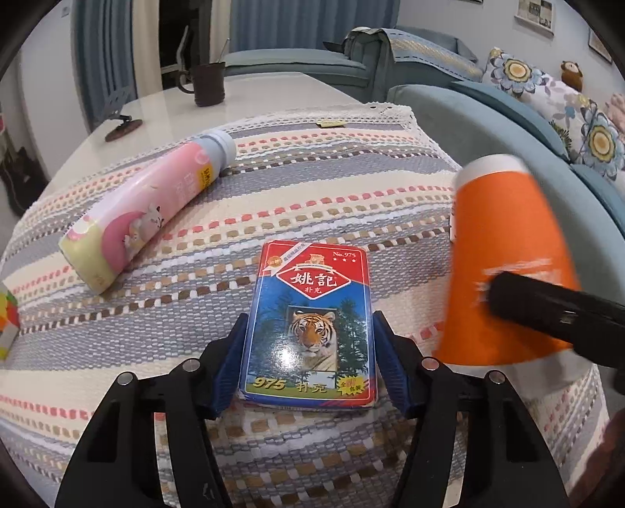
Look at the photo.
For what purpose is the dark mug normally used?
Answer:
Holding beverages for drinking.
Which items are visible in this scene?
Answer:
Visible items include a card box with a tiger picture, a pink cylindrical container, an orange and white container, a dark mug, a striped cloth, patterned cushions and blue-green seating.
Estimate the distance from the camera to the striped woven cloth at [350, 188]. Use a full sentence.
Answer:
From where the picture was taken, the striped woven cloth at [350, 188] is about 21.0 cm away.
The dark mug at [209, 84] or the spot at pixel [156, 274], which one's closer? Use a full sentence.
Answer:
Between the spot at pixel [156, 274] and the dark mug at [209, 84], the one that comes first in depth is the spot at pixel [156, 274].
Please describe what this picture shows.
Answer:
A black two-fingered gripper is positioned around a boxed deck of cards on a table covered with a striped woven cloth, with other items and blue-green seating nearby.
